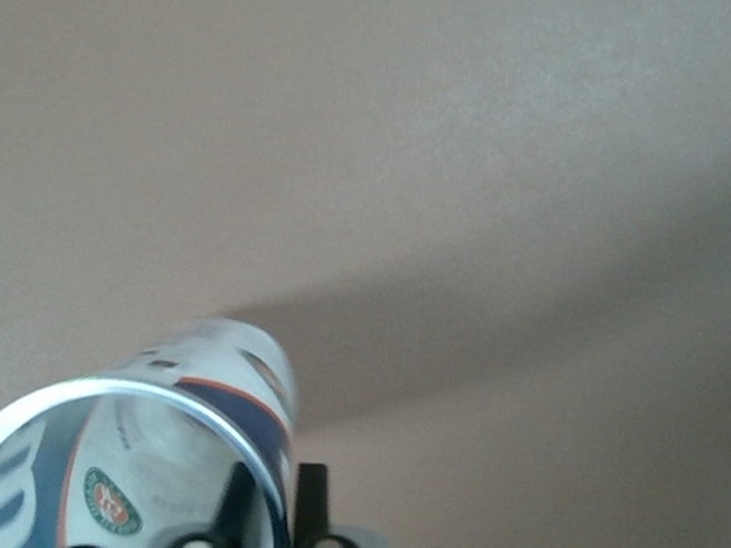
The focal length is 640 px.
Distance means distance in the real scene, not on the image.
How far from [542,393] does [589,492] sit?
0.060 m

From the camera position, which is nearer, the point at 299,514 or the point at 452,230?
the point at 299,514

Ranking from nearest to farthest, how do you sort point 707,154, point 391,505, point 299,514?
point 299,514, point 391,505, point 707,154

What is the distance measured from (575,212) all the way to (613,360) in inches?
3.30

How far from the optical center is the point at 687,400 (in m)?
0.360

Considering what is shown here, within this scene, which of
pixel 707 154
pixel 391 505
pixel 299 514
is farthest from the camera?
pixel 707 154

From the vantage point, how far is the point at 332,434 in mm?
344

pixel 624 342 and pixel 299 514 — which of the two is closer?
pixel 299 514

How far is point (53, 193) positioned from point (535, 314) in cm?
27.1

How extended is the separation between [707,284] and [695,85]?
0.365 feet

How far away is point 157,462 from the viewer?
221 millimetres

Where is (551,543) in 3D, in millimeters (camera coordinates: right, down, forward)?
(101, 146, 350)

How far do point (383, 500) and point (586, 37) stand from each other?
0.914ft

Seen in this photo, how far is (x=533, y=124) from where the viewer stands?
1.183 ft

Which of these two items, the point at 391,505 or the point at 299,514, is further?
the point at 391,505

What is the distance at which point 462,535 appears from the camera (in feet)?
1.138

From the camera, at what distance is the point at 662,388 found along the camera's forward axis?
1.179ft

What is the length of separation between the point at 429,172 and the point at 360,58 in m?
0.073

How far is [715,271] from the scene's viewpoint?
1.197ft

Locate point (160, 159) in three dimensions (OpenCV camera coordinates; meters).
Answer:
(-0.112, -0.063, 0.343)

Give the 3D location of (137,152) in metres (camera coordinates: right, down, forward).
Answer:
(-0.125, -0.066, 0.342)

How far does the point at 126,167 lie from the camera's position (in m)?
0.341

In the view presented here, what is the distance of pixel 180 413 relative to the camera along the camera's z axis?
0.771 ft
